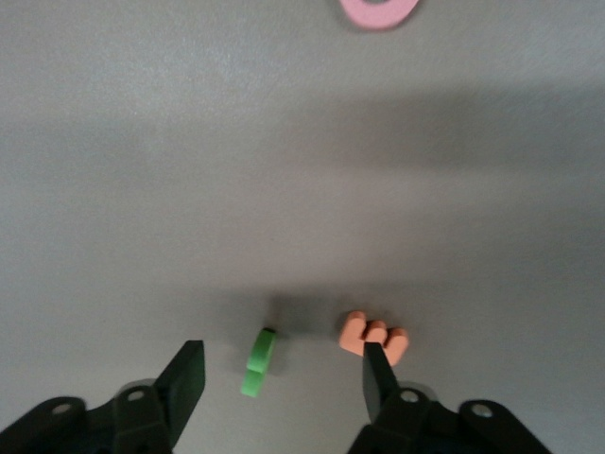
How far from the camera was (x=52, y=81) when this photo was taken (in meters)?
0.170

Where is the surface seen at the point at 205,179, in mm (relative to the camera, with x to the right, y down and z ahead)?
(-48, -25, 177)

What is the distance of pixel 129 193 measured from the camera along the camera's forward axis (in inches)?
7.25

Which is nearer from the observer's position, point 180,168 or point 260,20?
point 260,20

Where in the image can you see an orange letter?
[372,338]

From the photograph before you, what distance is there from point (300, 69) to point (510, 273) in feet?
0.444

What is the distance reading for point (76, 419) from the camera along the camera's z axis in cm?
10.1

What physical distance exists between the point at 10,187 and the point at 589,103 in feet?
0.901

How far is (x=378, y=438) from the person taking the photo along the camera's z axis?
8.6 cm

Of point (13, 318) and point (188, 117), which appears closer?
point (188, 117)

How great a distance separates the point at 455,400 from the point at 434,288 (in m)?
0.071

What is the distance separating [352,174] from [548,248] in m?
0.097

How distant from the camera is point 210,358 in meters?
0.213

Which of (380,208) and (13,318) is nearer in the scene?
(380,208)

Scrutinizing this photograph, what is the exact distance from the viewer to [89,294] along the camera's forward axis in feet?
0.684

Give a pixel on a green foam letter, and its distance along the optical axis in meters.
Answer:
(257, 361), 0.185 meters

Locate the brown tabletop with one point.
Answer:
[284,189]

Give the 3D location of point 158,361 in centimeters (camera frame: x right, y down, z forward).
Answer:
(-8.8, 7.8, 21.9)

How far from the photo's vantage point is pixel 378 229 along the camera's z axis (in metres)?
0.174

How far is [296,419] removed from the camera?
0.724ft
